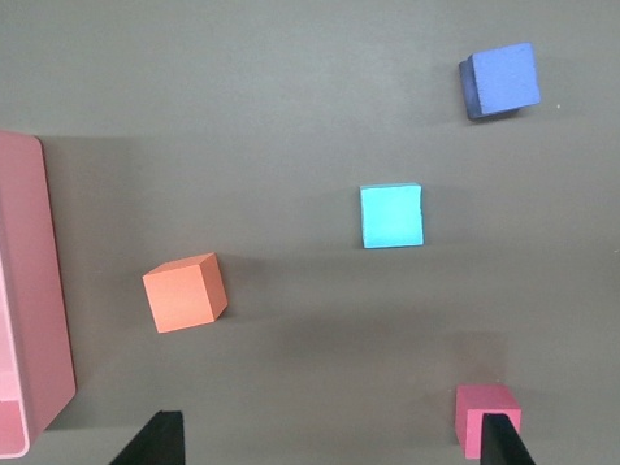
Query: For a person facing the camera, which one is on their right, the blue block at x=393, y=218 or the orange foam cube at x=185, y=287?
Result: The orange foam cube
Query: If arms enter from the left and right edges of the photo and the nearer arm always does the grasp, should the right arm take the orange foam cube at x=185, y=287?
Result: No
